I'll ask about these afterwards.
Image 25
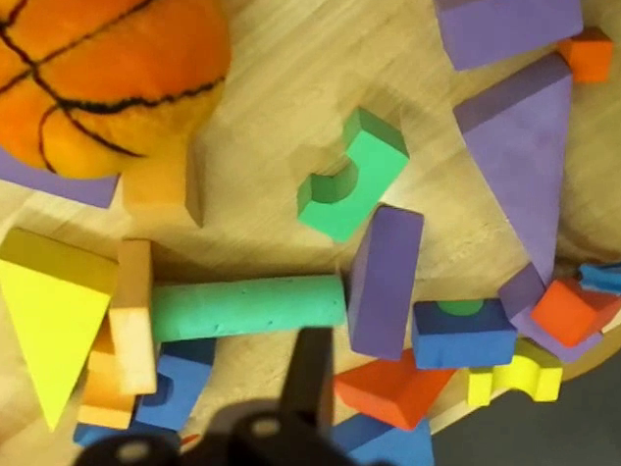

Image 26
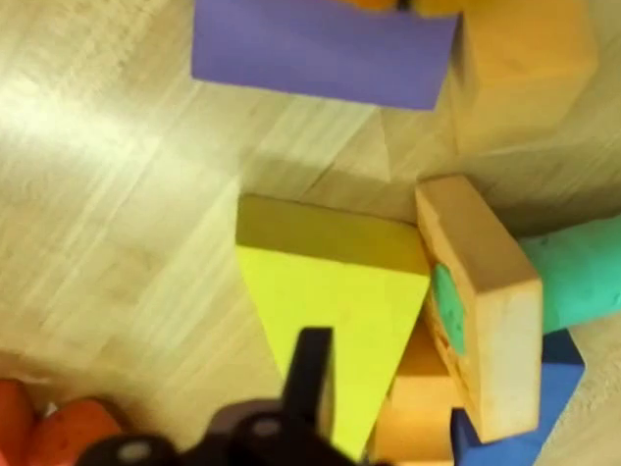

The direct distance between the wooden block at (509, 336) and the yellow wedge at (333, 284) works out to 3 in.
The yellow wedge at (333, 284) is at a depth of 11 in.
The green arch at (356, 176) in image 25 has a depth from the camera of 18 in.
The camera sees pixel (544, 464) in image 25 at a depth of 85 in.
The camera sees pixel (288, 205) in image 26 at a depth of 11 in.
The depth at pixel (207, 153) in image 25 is 19 in.
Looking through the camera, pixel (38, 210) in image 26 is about 11 in away.
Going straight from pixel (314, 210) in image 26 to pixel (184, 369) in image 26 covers 4 in.
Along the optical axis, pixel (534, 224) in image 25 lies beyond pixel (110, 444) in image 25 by 14 in.
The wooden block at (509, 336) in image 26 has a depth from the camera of 9 in.
